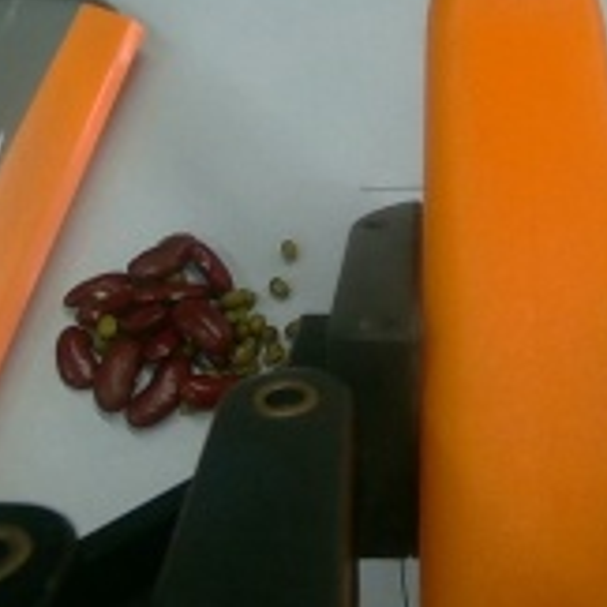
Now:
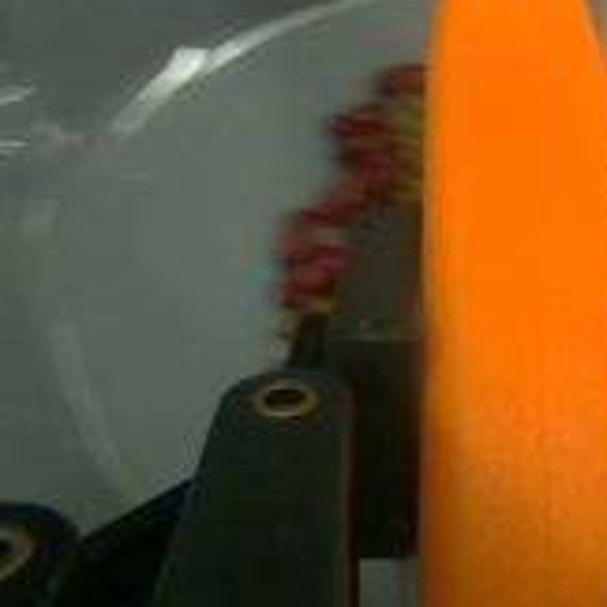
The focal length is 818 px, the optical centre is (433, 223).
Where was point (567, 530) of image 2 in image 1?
moved
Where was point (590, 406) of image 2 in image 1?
moved
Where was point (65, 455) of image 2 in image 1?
out of view
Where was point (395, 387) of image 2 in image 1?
on the gripper
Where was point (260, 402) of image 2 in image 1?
on the gripper
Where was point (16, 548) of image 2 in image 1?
on the gripper
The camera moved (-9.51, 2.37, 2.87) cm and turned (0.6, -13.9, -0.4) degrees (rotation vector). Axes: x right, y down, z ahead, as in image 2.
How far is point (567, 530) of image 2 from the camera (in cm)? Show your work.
Match in image 1: it moved, so can't triangulate
Estimated depth ≈ 7.1 cm
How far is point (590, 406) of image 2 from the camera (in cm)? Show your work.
Match in image 1: it moved, so can't triangulate
Estimated depth ≈ 7.7 cm
